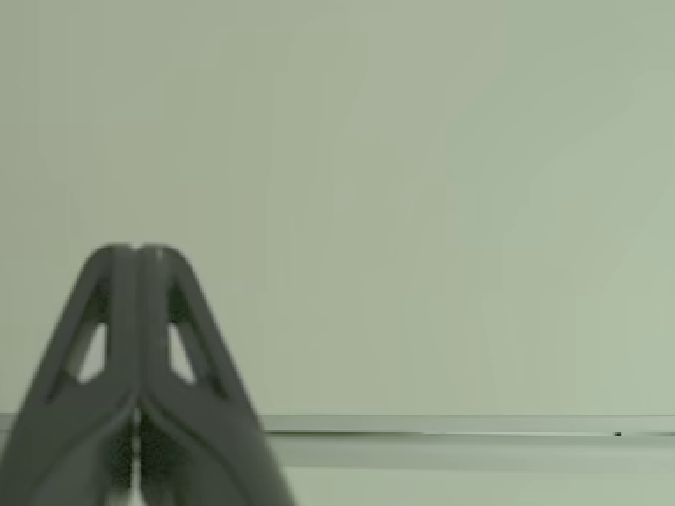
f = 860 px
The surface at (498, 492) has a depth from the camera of 0.878 m.
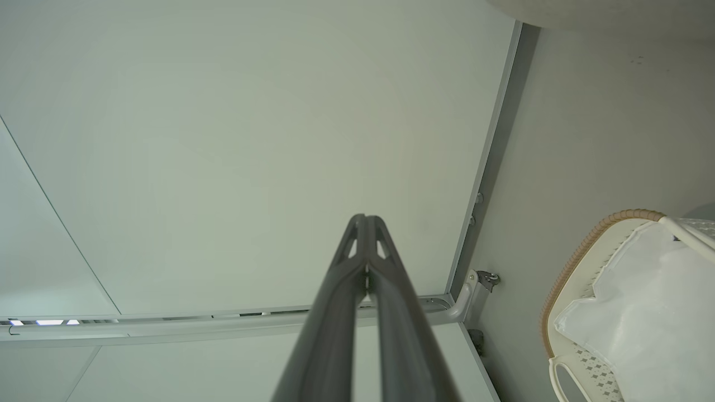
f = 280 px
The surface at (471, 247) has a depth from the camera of 0.963 m.
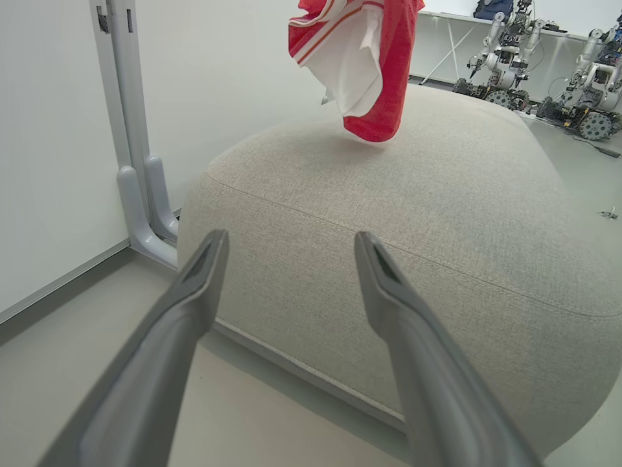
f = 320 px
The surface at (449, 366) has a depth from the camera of 0.073 m.
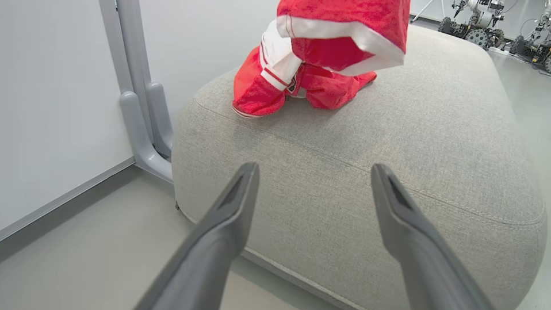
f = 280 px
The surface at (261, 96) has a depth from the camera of 0.355 m.
